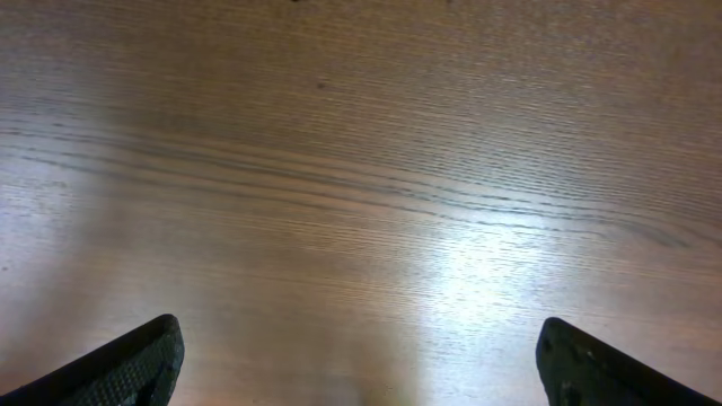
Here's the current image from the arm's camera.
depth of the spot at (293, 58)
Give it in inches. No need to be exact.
It's about 8 inches away.
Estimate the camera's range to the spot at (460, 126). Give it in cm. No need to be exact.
Approximately 22 centimetres.
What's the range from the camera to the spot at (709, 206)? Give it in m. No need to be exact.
Estimated at 0.24 metres.
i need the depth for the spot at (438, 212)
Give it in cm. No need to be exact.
Estimated at 25 centimetres.
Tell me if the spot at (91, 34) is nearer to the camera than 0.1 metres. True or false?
False
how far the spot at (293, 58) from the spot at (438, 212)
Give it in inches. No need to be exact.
5 inches or so.
